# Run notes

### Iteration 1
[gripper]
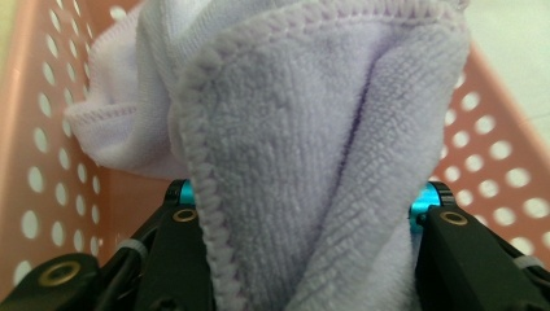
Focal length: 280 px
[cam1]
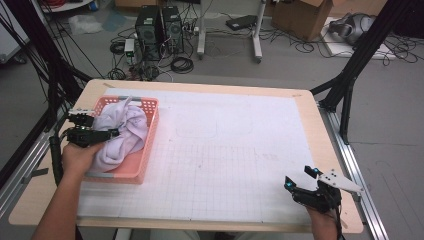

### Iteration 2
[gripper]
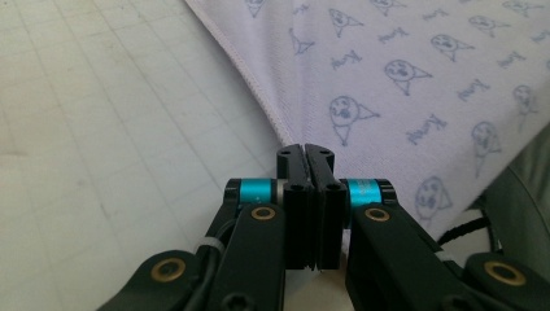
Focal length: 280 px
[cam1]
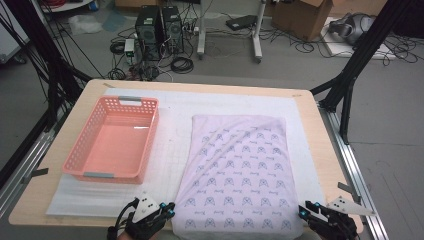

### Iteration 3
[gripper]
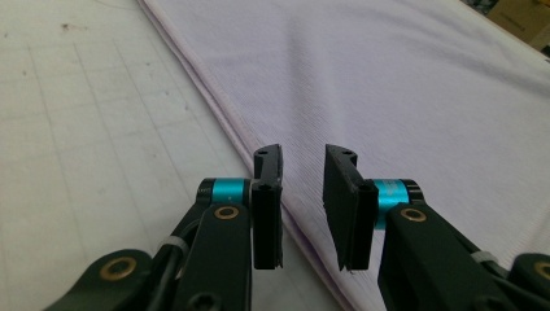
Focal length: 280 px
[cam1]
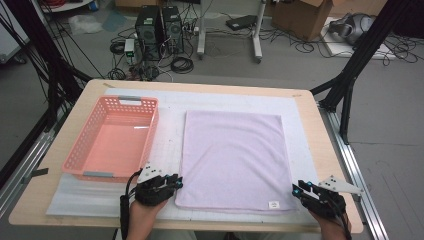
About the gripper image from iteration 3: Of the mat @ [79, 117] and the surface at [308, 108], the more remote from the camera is the surface at [308, 108].
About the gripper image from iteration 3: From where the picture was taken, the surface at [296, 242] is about 11.8 centimetres away.
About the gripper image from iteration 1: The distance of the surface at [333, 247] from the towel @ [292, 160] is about 1.9 centimetres.
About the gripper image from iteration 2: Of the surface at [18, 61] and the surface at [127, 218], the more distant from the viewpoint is the surface at [18, 61].
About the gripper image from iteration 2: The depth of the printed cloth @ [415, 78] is 17.9 centimetres.
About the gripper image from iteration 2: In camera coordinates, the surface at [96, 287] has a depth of 9.0 centimetres.
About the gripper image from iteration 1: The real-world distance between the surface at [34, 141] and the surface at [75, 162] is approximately 1.6 centimetres.
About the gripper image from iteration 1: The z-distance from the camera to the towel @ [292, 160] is 5.6 centimetres.
